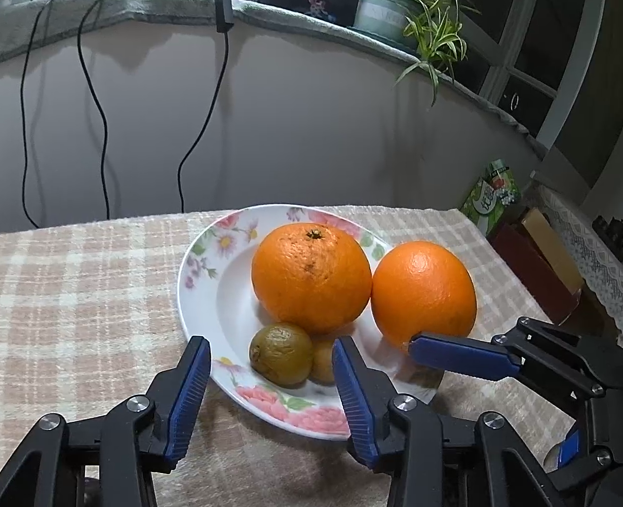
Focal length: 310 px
Behind point (239, 470), at a greater camera distance, sits point (215, 256), by 7 centimeters.
In this image, the depth of point (321, 394) is roughly 16 centimeters.
In camera coordinates, point (345, 433) has a depth of 12 centimeters.
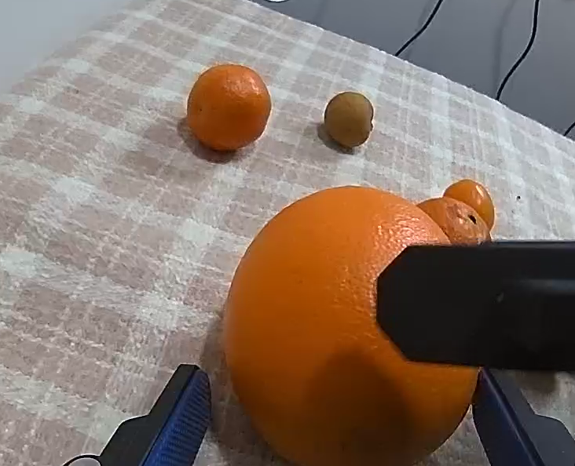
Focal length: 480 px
Behind point (97, 452), at a greater camera distance, sits point (35, 195), by 5 centimeters.
In this image, the depth of point (32, 41) is roughly 20 centimeters.
In camera coordinates, point (80, 70) has a depth of 22 centimeters.
